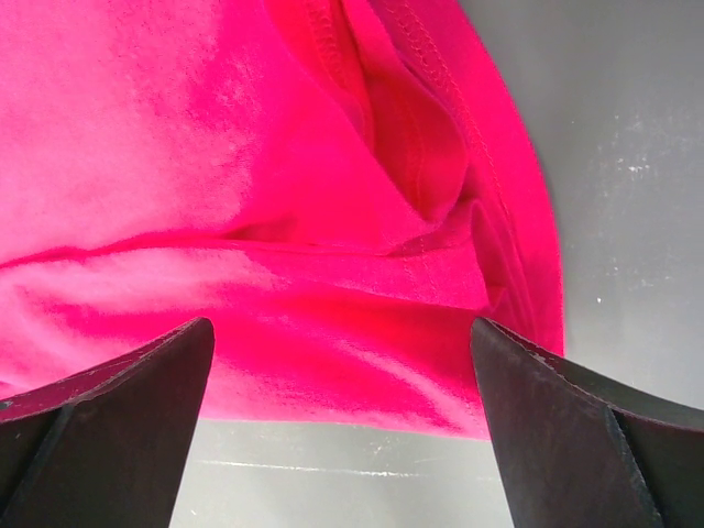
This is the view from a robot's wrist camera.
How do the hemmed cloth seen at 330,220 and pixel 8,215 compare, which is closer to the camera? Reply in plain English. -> The nearer to the camera, of the hemmed cloth seen at 330,220 and pixel 8,215, is the hemmed cloth seen at 330,220.
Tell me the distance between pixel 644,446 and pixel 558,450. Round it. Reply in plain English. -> Between pixel 644,446 and pixel 558,450, the distance is 1 inch.
